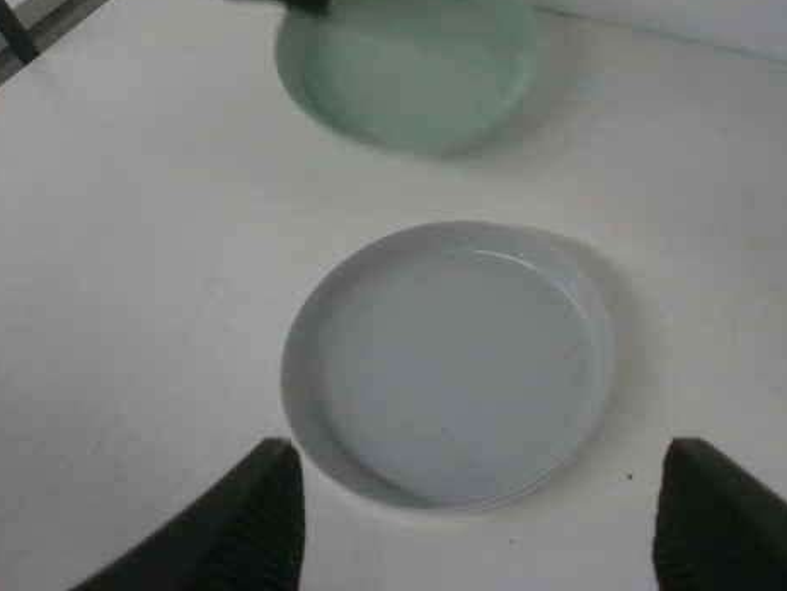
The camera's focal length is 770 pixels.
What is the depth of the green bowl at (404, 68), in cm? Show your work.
True size: about 18.8 cm
Edge pixels: (278, 66), (535, 66)
Size in pixels = 535 - 278 = 257 px
Depth = focal length * true size / size in pixels = 770 * 18.8 / 257 = 56.3 cm
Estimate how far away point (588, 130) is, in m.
0.564
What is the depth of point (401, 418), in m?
0.435
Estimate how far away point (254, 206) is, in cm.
56.5
